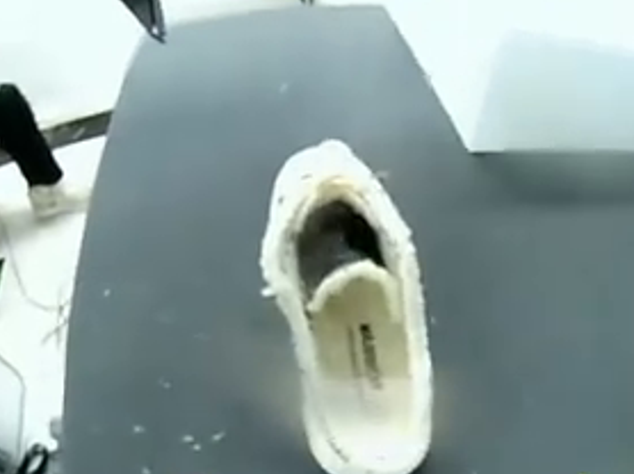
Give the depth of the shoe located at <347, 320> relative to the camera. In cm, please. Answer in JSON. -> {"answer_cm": 31.6}
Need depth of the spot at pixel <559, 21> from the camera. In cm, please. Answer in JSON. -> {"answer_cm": 38.8}
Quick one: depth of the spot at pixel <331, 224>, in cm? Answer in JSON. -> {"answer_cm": 31.4}
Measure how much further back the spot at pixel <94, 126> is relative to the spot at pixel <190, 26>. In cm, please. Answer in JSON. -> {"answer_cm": 101.2}
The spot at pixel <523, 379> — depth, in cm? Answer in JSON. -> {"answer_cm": 31.1}
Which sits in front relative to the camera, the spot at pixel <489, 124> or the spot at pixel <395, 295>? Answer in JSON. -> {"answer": "spot at pixel <395, 295>"}
